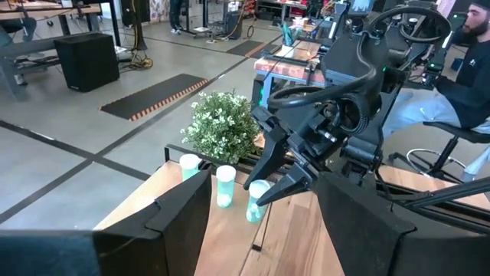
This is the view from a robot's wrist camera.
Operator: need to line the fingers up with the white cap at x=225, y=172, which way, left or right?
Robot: Left.
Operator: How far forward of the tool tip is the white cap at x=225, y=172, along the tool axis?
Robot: 8.4 inches.
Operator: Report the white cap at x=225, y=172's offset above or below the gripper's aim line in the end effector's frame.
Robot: 4.1 inches down.
